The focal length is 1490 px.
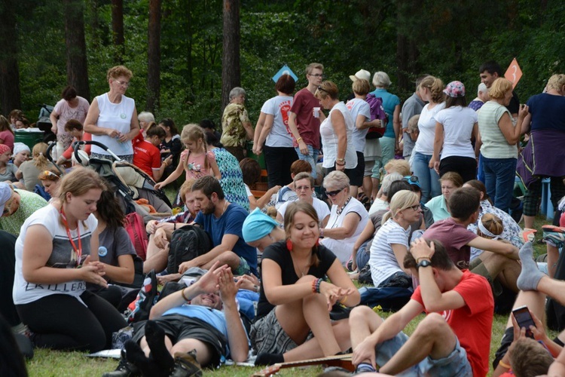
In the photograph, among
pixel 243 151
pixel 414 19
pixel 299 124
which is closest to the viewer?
pixel 299 124

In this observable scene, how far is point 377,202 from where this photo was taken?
1483 centimetres

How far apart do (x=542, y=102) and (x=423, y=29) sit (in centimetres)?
1519

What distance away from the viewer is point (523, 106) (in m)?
16.8

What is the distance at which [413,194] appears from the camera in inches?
482

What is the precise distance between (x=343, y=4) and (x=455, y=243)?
1287 inches

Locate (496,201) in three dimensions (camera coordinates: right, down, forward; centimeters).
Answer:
(237, 15, 1643)

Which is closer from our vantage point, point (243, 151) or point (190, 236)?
point (190, 236)

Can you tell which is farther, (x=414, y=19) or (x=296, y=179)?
(x=414, y=19)

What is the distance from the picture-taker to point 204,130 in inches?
755

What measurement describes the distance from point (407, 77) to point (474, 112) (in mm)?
19278

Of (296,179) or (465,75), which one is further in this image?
(465,75)

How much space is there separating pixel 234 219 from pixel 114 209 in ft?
4.36

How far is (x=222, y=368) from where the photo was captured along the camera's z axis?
30.5ft

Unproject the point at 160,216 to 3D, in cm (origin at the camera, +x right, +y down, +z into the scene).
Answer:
(-134, 30, 1630)

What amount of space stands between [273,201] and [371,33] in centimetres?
2539

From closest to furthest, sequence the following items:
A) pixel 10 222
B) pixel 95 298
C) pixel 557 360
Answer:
pixel 557 360 → pixel 95 298 → pixel 10 222

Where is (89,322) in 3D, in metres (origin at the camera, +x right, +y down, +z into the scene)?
(-1.30, 0.90, 9.98)

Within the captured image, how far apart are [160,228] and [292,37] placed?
31.3m

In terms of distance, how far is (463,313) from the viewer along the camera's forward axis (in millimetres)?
8230

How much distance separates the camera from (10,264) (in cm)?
1054

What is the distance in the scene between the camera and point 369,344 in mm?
7980

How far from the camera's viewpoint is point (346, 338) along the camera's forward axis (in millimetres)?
9293
